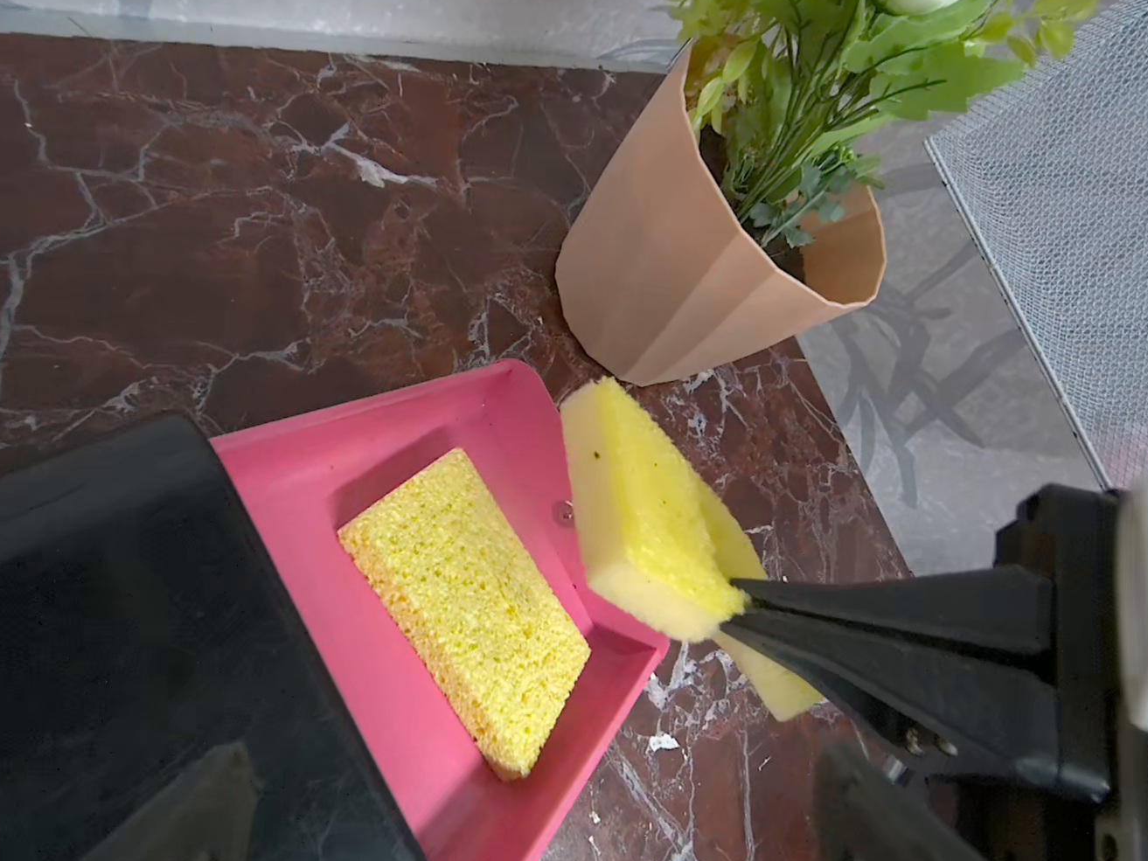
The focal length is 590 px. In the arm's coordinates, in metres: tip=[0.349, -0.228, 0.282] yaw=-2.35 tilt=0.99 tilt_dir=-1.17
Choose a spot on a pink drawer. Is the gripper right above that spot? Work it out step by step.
Pink drawer: at (329, 472)
Where the gripper would land: (375, 750)
Offset right in the picture: about -0.010 m
Offset up in the picture: about 0.094 m
Picture right, in the arm's axes = (cos(yaw), sin(yaw)) = (cos(-2.35), sin(-2.35)) = (-0.703, -0.711)
Picture up, in the arm's axes = (-sin(yaw), cos(yaw)) = (0.711, -0.703)
Move = offset right * picture right + offset up * picture up = -0.010 * (-0.703, -0.711) + 0.094 * (0.711, -0.703) = (0.074, -0.059) m
Target = tip + move = (0.349, -0.228) + (0.074, -0.059) = (0.423, -0.287) m
Distance to move = sqrt(0.074^2 + (-0.059)^2) = 0.095 m
Lined up (within 0.02 m)? 0.095 >= 0.02, so no
